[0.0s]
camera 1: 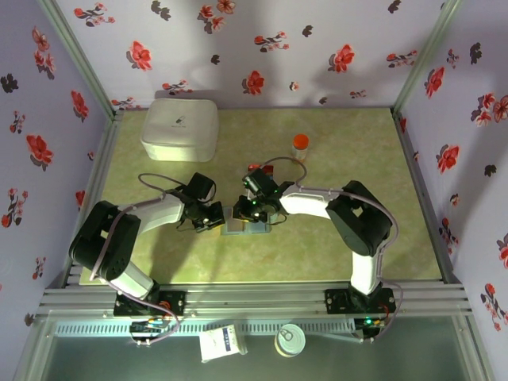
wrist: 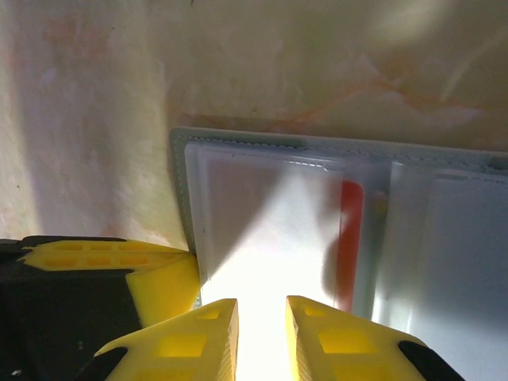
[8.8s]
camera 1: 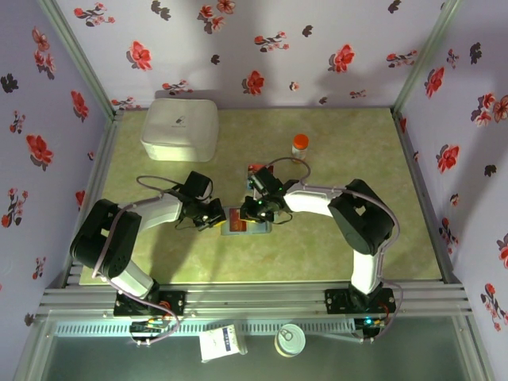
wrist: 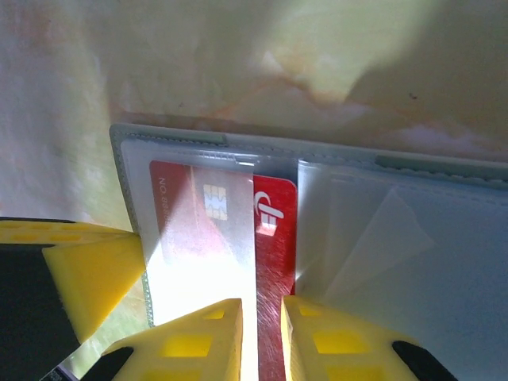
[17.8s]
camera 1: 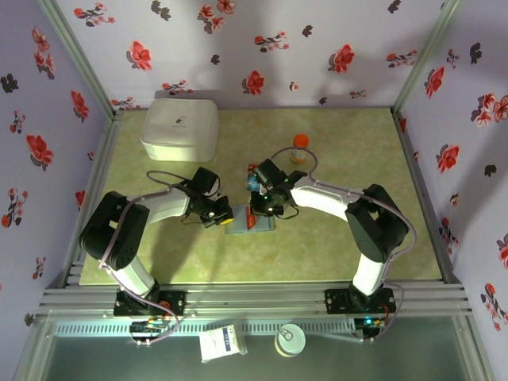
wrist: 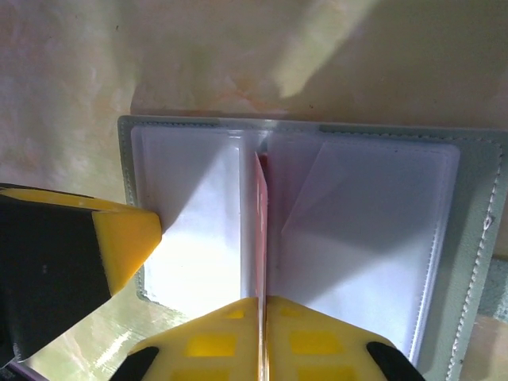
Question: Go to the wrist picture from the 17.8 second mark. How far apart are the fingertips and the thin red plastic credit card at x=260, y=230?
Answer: 3.9cm

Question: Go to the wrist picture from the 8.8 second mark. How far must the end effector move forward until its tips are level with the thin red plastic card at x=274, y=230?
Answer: 0.9cm

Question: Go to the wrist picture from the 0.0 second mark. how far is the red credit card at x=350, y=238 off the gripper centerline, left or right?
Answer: right 2.4cm

